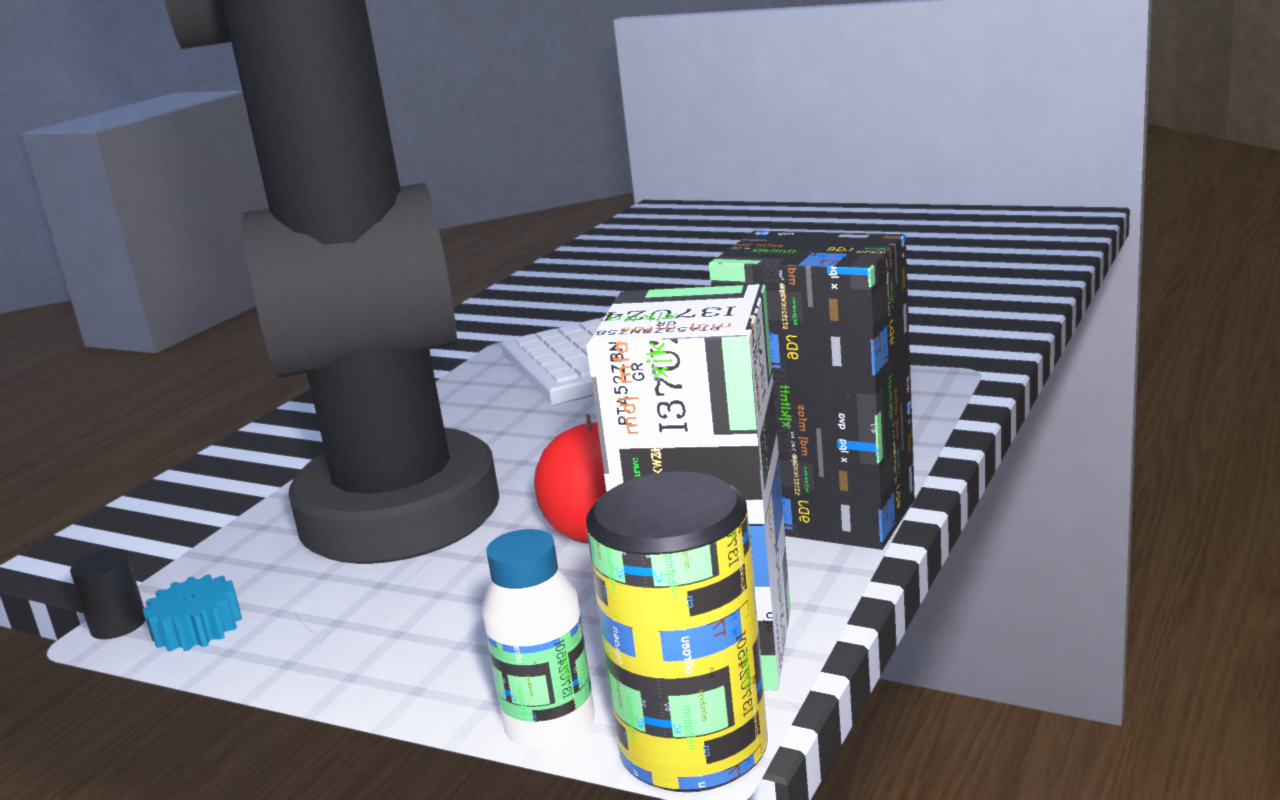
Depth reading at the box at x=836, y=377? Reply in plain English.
The box at x=836, y=377 has a depth from the camera of 678 mm.
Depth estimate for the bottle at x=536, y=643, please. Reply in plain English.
The z-distance from the camera to the bottle at x=536, y=643 is 558 mm.
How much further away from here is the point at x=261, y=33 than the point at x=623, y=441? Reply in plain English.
The depth of the point at x=261, y=33 minus the depth of the point at x=623, y=441 comes out to 108 mm.
